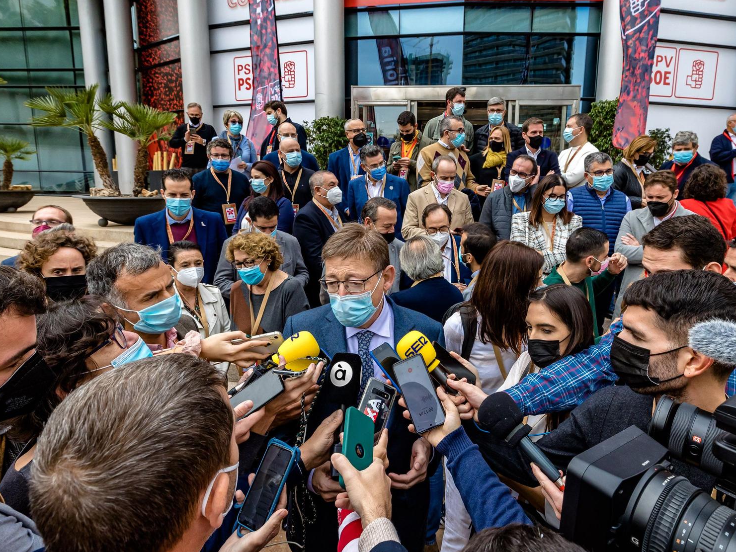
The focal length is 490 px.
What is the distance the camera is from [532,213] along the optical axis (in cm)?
412

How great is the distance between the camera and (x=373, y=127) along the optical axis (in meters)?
10.5

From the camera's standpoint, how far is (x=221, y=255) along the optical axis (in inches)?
163

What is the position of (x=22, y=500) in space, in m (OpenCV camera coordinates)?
(-0.93, 0.61, 1.43)

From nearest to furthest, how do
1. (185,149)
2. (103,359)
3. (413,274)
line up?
(103,359) < (413,274) < (185,149)

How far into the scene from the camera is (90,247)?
3.11 meters

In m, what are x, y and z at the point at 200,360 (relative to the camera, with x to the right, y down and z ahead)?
(-0.37, 0.19, 1.13)

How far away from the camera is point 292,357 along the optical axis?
1.81 meters

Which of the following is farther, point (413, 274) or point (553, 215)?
point (553, 215)

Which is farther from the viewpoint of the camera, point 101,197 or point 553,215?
point 101,197

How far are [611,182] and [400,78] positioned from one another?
7.25 metres

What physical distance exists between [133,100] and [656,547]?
15.5 m

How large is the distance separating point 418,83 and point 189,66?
5445mm

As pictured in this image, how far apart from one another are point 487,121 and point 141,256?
8.71 metres

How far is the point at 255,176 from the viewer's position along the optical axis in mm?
5064

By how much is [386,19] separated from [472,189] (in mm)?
6236

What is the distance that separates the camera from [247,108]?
39.5 ft

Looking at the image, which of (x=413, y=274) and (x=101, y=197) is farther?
(x=101, y=197)

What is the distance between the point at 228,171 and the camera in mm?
5565

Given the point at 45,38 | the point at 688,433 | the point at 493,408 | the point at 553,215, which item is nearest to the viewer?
the point at 688,433

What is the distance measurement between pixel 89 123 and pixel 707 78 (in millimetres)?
11551

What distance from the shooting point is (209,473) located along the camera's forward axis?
1.03m

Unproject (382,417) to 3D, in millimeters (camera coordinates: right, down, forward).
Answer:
(53, 470, 1646)
